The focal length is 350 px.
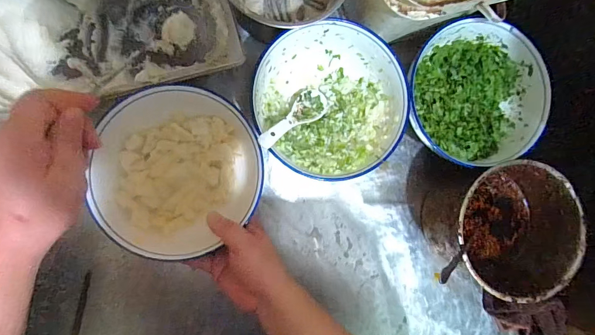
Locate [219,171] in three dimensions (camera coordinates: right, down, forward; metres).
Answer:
(-0.103, 0.004, 0.456)

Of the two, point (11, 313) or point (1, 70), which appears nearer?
point (11, 313)

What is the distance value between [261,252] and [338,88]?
0.253 m

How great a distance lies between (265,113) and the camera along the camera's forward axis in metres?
0.451

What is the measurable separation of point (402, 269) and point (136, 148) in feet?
1.392

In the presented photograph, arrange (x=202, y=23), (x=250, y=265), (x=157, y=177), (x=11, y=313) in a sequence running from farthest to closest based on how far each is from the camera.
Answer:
(x=202, y=23), (x=157, y=177), (x=250, y=265), (x=11, y=313)

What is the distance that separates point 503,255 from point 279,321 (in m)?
0.357

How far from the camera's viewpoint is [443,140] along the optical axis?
46.6 cm

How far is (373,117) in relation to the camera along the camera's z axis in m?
0.483

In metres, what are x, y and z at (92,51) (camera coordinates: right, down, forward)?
(-0.287, -0.163, 0.474)

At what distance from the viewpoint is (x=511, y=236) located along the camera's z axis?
0.526 metres

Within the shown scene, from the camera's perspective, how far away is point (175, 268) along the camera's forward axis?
499 millimetres

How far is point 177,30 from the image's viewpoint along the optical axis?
0.414 m

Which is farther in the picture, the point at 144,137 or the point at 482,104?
the point at 482,104

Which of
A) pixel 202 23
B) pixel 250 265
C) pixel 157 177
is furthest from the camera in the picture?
pixel 202 23

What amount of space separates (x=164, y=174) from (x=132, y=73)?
16.1 cm

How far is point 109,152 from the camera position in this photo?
414 millimetres

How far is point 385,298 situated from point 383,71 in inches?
13.38

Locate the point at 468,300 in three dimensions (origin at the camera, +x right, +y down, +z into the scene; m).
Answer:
(0.269, 0.207, 0.562)

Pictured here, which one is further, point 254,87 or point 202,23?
point 202,23

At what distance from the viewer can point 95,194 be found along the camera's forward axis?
403mm

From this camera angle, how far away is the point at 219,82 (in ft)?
1.932

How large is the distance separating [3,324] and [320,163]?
0.330 m
